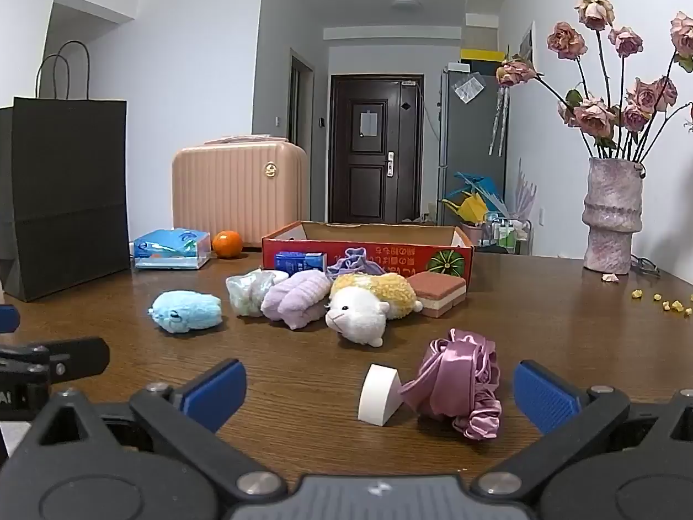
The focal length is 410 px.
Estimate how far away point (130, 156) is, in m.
3.086
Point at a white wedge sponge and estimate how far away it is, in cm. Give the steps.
Pixel: (378, 395)
Edges: (374, 425), (389, 367)
Apparent size = √((389 - 374)² + (425 - 367)²) = 60 px
Actual size ≈ 4.5 cm
Depth = focal length · actual size / apparent size = 410 · 4.5 / 60 = 30.8 cm
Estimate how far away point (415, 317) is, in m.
0.514
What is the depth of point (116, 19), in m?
2.697
